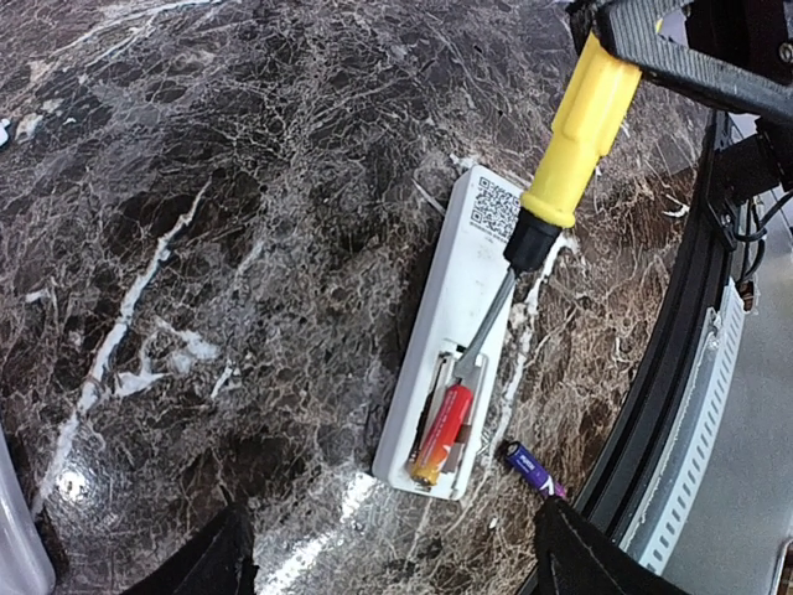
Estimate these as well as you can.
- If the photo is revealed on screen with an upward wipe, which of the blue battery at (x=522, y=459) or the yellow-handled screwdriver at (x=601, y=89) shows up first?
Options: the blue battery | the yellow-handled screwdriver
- the blue battery
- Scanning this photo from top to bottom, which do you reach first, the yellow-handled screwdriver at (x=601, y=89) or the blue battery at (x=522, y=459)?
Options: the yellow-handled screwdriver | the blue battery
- the yellow-handled screwdriver
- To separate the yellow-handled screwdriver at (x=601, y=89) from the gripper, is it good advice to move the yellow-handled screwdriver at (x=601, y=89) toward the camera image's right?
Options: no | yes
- yes
